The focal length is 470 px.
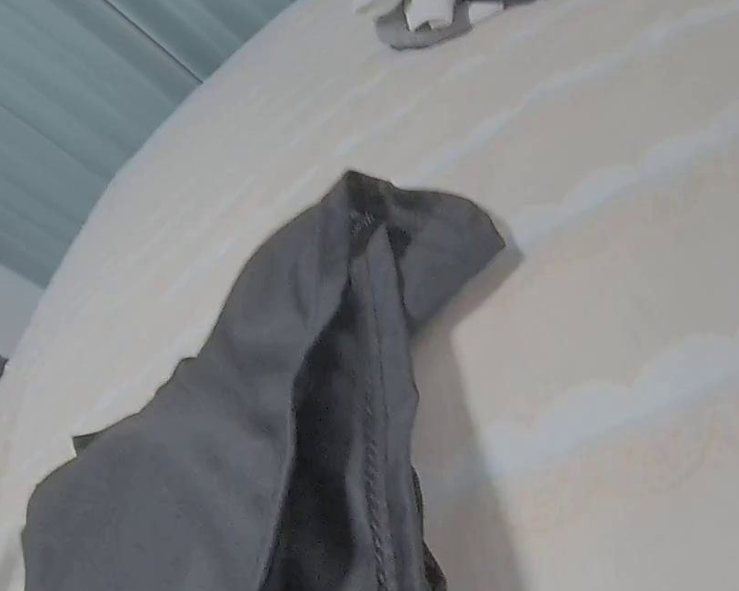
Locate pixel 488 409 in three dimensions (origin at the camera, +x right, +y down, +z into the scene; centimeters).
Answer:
(3.5, 3.3, 13.3)

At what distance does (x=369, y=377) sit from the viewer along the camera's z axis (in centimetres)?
16.1

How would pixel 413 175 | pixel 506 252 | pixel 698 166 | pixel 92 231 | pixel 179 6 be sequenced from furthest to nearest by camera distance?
pixel 179 6 → pixel 92 231 → pixel 413 175 → pixel 506 252 → pixel 698 166

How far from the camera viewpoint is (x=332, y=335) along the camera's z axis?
0.183m

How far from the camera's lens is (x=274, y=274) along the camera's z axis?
0.229 m

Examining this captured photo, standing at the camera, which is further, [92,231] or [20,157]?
[20,157]

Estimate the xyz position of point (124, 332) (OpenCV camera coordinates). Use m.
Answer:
(-0.231, 0.027, 0.419)

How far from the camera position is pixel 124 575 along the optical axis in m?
0.188

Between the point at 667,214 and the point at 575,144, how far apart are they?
0.056m

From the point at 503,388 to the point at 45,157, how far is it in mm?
2321

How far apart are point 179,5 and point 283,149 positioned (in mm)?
1451

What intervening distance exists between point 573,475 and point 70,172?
2332mm

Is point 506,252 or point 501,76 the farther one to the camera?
point 501,76

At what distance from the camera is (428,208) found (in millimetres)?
201

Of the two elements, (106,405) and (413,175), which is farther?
(106,405)

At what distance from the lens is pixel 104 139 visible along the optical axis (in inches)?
70.78

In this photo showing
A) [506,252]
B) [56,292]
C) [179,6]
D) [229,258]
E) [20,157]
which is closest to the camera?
[506,252]

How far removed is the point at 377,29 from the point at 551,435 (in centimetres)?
35.5

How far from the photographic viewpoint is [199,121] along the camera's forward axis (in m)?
0.849

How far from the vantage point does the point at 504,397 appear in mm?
132

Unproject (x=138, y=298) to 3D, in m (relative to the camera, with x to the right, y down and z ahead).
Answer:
(-0.228, -0.004, 0.446)

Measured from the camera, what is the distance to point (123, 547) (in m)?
0.197

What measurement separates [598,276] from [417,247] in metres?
0.074
